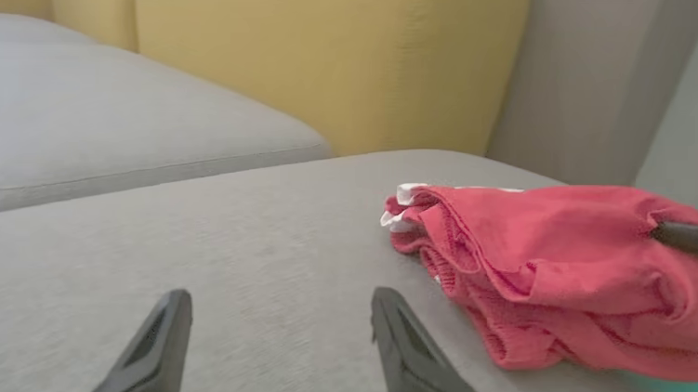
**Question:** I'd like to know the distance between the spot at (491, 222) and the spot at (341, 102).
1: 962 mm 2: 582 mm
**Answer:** 2

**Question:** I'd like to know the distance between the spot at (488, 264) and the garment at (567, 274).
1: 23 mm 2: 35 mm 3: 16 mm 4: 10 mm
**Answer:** 2

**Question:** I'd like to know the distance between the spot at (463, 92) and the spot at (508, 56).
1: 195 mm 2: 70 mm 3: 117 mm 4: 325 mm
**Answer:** 3

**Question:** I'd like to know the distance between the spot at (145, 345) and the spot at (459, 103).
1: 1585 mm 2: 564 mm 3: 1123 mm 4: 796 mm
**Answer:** 4

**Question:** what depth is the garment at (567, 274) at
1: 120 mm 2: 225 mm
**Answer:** 2

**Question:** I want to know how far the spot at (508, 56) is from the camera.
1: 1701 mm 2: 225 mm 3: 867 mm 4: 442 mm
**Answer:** 3

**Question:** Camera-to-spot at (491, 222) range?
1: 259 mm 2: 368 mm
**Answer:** 1

